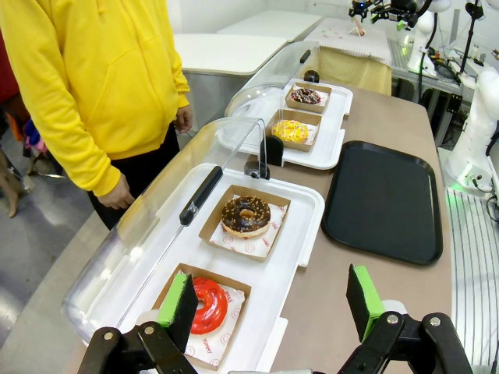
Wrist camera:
Prompt: To pick up the chocolate donut seen at (246, 213), how wide is it across, in m? Leave out the unit.
Response: 0.089

